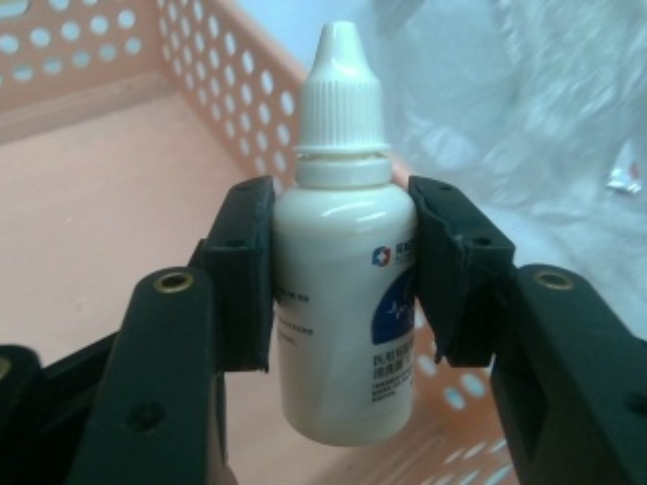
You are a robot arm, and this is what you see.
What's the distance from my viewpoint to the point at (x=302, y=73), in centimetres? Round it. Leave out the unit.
16

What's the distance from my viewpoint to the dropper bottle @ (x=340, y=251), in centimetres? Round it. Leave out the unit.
9

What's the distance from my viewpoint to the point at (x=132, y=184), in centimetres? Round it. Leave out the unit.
22

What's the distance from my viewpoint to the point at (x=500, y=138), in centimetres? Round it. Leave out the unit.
28

